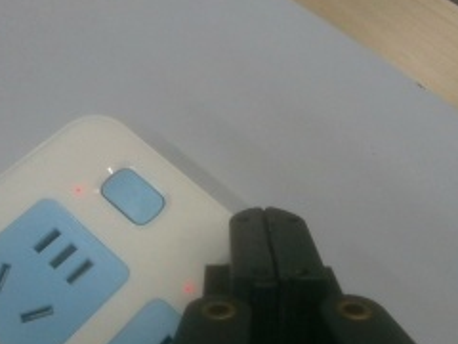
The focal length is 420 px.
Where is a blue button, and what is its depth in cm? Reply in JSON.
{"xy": [126, 190], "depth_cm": 12.0}
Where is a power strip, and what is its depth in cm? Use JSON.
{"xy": [56, 268], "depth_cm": 10.8}
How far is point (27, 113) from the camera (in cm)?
16.1
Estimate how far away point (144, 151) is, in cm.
12.6
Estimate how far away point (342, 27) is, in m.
0.226
